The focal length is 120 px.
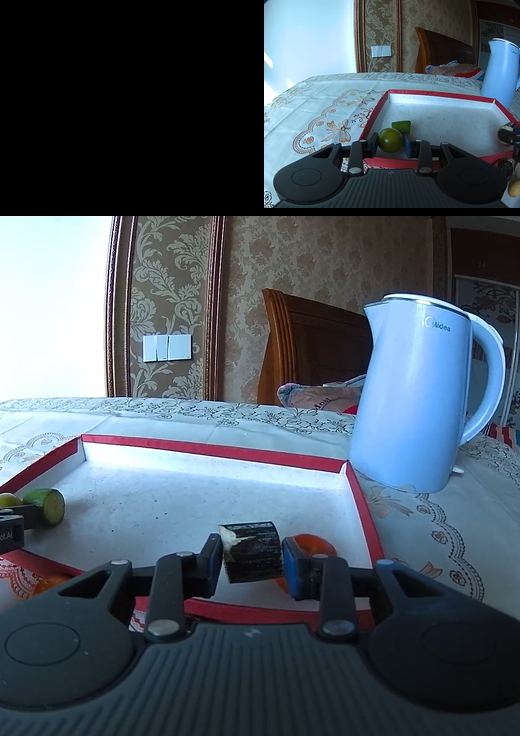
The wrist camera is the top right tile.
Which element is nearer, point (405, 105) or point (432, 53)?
point (405, 105)

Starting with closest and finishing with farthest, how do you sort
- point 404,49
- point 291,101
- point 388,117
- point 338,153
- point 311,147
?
point 338,153 < point 311,147 < point 388,117 < point 291,101 < point 404,49

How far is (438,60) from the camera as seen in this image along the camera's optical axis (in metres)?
1.209

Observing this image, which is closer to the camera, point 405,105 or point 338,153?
point 338,153

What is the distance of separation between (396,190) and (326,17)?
3.139 ft

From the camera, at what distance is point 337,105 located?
0.298m

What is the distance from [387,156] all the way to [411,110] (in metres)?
0.139

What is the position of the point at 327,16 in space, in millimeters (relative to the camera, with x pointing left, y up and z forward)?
(443, 631, 569)

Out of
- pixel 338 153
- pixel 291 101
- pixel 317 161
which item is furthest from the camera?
pixel 291 101

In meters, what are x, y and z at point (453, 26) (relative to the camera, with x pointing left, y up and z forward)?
(-0.974, 1.244, 1.376)

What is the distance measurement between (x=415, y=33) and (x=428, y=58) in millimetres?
292

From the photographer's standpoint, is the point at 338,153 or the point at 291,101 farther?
the point at 291,101

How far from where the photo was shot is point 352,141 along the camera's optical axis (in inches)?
7.52

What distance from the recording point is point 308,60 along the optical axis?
0.655m

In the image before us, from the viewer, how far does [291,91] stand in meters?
0.431

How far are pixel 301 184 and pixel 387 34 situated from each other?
39.97 inches

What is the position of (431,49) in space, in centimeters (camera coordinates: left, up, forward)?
(-43.4, 59.5, 110.4)

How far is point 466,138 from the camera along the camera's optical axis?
7.14 inches

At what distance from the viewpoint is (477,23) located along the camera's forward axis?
1874 mm

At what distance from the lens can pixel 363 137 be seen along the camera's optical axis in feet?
0.513

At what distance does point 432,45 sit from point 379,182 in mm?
1333

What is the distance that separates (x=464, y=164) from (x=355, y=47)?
87.3cm

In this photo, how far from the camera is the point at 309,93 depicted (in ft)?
1.245
